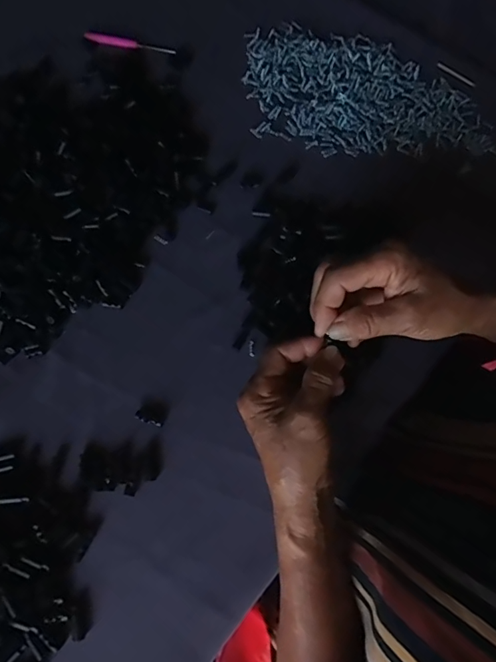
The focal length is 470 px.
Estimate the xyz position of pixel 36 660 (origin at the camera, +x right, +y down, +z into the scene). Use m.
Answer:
(-0.155, 0.242, 0.347)

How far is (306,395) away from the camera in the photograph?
30.7 cm

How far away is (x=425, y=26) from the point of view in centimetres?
51.4

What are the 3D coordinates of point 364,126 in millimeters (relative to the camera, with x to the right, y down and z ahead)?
(119, -207, 479)

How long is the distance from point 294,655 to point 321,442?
0.137 meters

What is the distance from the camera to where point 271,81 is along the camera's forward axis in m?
0.498

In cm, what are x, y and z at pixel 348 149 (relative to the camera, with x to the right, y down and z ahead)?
(10.1, -18.2, 47.4)

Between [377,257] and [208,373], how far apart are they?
177mm

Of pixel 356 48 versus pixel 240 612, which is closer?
pixel 240 612

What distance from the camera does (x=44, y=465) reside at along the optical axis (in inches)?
15.25

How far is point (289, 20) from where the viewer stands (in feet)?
1.690

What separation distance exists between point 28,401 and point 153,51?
1.284ft

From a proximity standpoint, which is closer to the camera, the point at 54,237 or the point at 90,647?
the point at 90,647

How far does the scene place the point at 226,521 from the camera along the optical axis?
1.250 feet

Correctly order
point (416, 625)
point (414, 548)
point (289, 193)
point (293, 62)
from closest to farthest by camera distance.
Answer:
point (416, 625) → point (414, 548) → point (289, 193) → point (293, 62)

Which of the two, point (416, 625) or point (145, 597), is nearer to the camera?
point (416, 625)

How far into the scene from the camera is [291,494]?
300mm

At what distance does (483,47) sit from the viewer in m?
0.506

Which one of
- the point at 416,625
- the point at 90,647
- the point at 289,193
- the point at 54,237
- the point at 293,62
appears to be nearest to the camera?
the point at 416,625

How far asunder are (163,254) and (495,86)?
0.400 metres

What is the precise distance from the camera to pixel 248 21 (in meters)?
0.523

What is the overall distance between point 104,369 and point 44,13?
0.424 m

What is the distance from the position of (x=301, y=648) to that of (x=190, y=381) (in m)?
0.209
